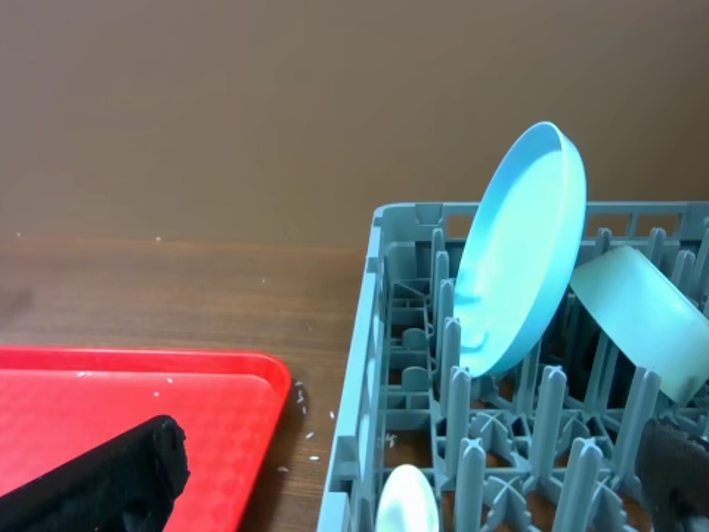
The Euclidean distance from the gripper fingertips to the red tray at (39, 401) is 41 centimetres.
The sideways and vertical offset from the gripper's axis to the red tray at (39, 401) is 29 centimetres left and 18 centimetres down.
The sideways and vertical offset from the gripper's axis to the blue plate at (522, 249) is 8 centimetres right and 7 centimetres down.
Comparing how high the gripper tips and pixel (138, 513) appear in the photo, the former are higher.
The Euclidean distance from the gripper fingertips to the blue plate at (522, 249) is 29 centimetres.
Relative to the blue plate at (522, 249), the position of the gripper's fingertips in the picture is lower.
